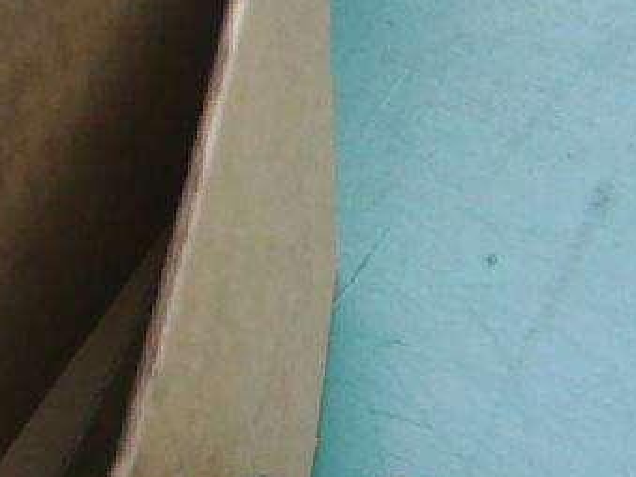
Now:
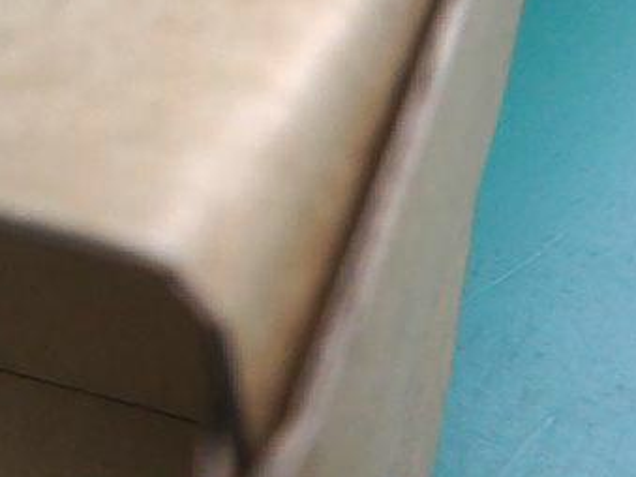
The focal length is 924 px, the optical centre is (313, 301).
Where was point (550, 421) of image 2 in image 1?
[409, 71]
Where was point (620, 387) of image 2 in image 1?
[460, 33]
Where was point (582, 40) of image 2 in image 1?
out of view
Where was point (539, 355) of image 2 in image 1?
[393, 20]
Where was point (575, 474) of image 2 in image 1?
[433, 107]
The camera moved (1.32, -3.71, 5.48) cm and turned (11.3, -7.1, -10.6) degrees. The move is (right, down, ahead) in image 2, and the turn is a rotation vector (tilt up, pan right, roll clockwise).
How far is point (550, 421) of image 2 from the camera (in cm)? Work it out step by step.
Match in image 1: (409, 71)
Lens distortion: small
Without the rotation = (409, 71) rotated by (-11.3, 7.1, 10.6) degrees = (546, 286)
Shift in y = 286 − 421 = -135 px
Pixels from centre = 286 − 301 = -15 px
Depth = (focal length × move down − pixels from centre × move ahead) ÷ shift = (924 × (-3.71) − (-15) × 5.48) ÷ (-135) = (-3428.04 − (-82.2)) ÷ (-135) = -3345.84 ÷ (-135) = 24.8 cm
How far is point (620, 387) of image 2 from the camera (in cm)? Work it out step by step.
Match in image 1: (460, 33)
Lens distortion: small
Without the rotation = (460, 33) rotated by (-11.3, 7.1, 10.6) degrees = (603, 258)
Shift in y = 258 − 387 = -129 px
Pixels from centre = 258 − 301 = -43 px
Depth = (focal length × move down − pixels from centre × move ahead) ÷ shift = (924 × (-3.71) − (-43) × 5.48) ÷ (-129) = (-3428.04 − (-235.64)) ÷ (-129) = -3192.4 ÷ (-129) = 24.7 cm
